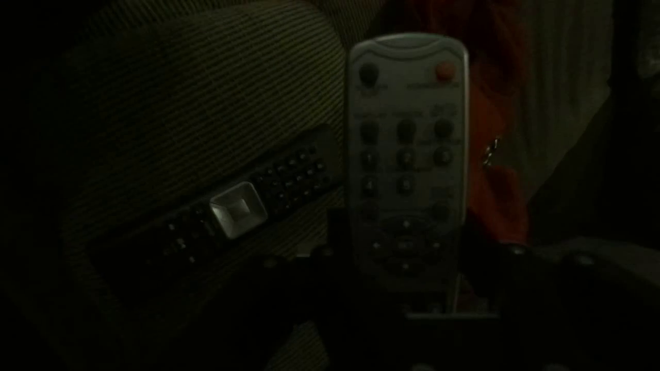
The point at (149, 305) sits 279 mm from the camera.
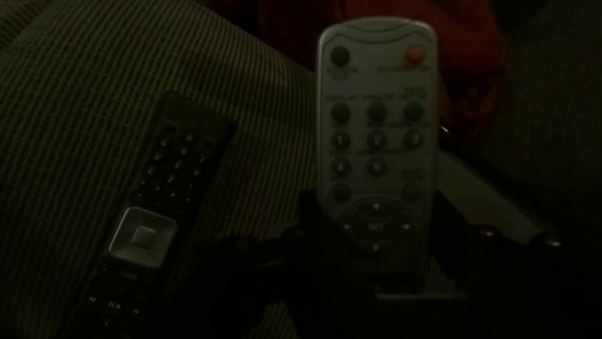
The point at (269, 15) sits 409 mm from the camera.
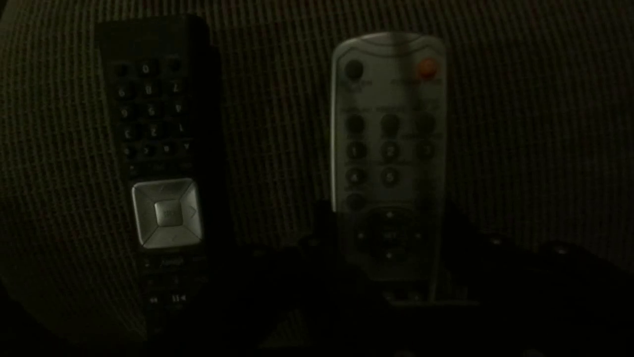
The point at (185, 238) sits 184 mm from the camera.
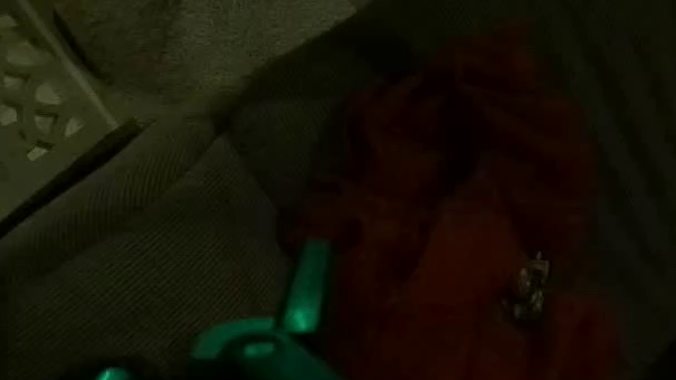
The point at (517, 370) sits 875 mm from the camera.
